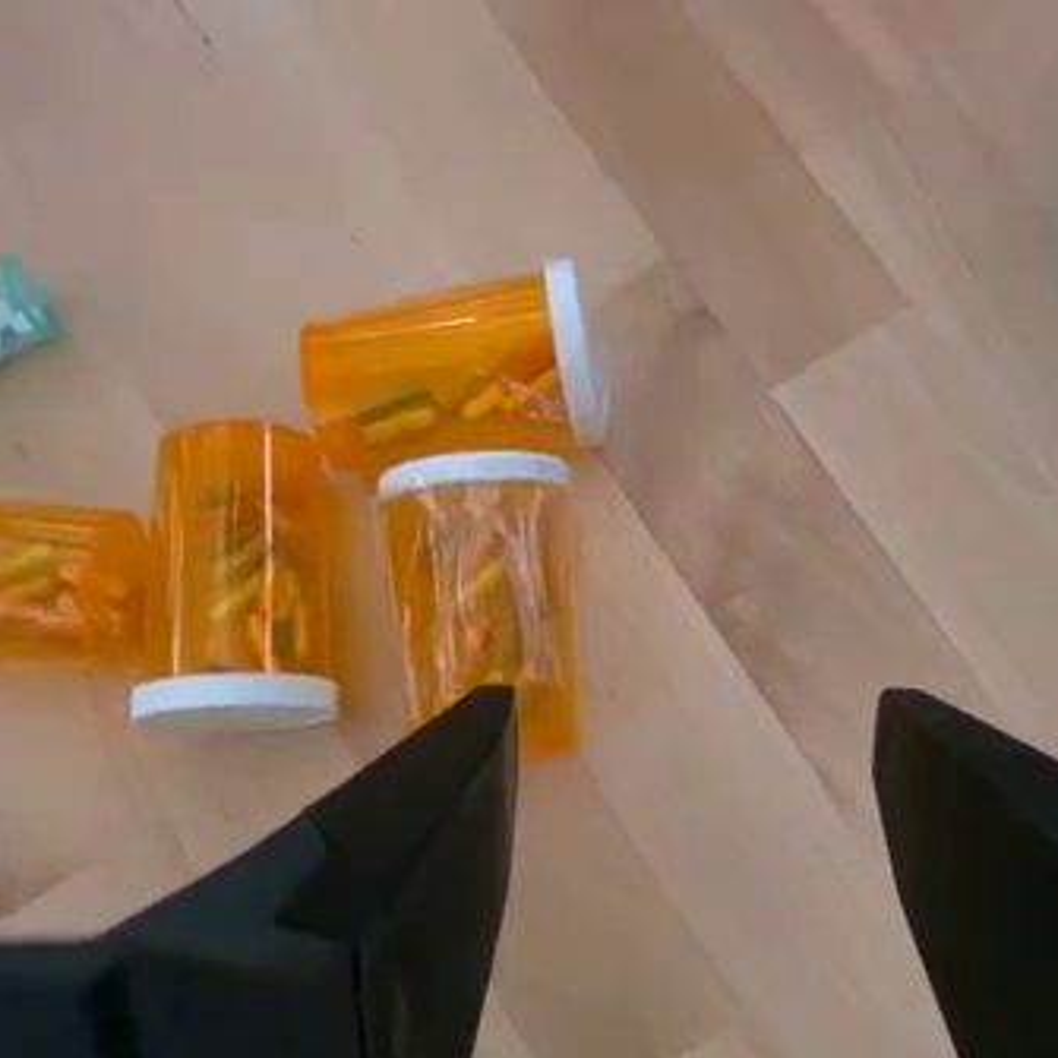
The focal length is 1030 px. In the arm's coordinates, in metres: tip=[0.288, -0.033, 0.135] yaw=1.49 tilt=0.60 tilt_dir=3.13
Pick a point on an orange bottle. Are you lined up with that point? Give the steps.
Orange bottle: at (446, 374)
Spot straight below the gripper: (674, 789)
Error right in the picture ≈ -0.052 m
Error up in the picture ≈ 0.091 m
Picture right, in the arm's axes = (cos(yaw), sin(yaw)) = (cos(1.49), sin(1.49)) = (0.081, 0.997)
Picture up, in the arm's axes = (-sin(yaw), cos(yaw)) = (-0.997, 0.081)
Move = error right * picture right + error up * picture up = -0.052 * (0.081, 0.997) + 0.091 * (-0.997, 0.081) = (-0.095, -0.044) m
New position = tip + move = (0.288, -0.033) + (-0.095, -0.044) = (0.193, -0.077) m
Distance to move = sqrt((-0.095)^2 + (-0.044)^2) = 0.105 m
Lined up (within 0.02 m)? 0.105 >= 0.02, so no
